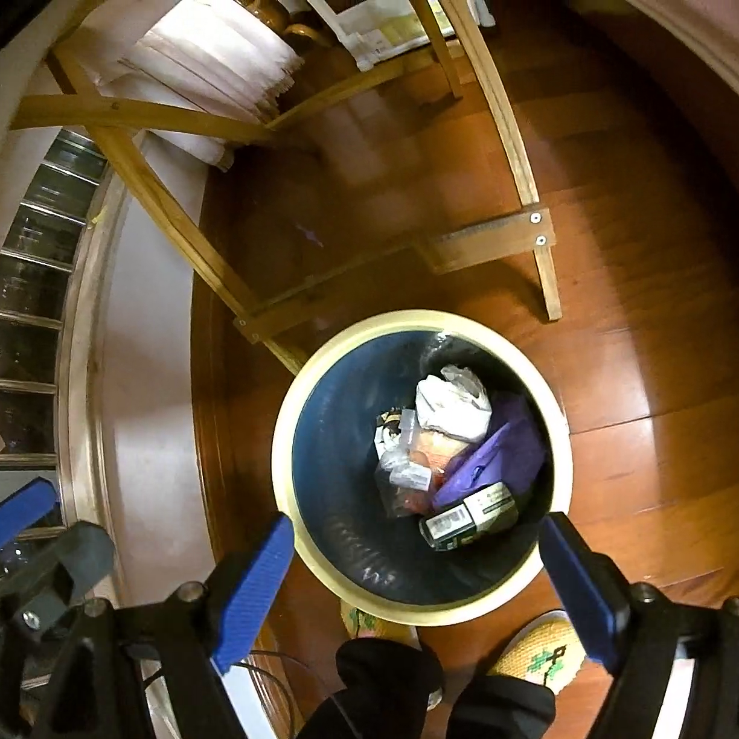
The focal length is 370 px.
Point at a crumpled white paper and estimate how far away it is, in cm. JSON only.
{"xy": [453, 398], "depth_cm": 34.6}
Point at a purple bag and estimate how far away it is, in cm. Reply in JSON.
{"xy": [499, 458], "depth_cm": 34.7}
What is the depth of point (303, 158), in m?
0.636
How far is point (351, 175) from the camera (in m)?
0.587
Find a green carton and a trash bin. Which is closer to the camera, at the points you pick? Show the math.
Green carton: at (468, 518), depth ~ 34.9 cm
Trash bin: at (300, 386), depth ~ 29.2 cm
Compare the depths: 29.2 < 34.9
Closer: trash bin
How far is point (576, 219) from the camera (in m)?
0.443
